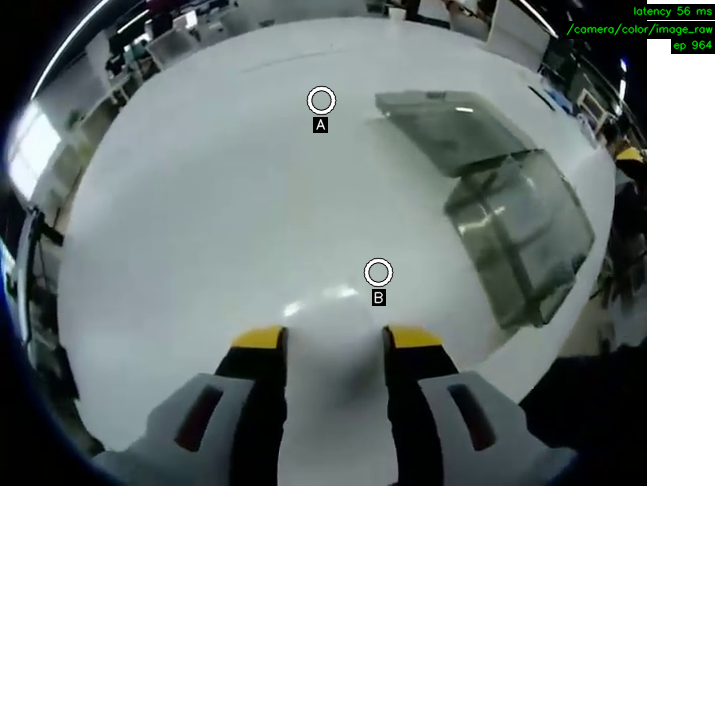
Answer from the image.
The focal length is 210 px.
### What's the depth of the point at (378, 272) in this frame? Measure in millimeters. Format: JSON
{"result_mm": 140}

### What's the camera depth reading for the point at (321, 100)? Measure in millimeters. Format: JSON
{"result_mm": 223}

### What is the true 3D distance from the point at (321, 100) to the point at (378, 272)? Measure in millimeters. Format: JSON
{"result_mm": 210}

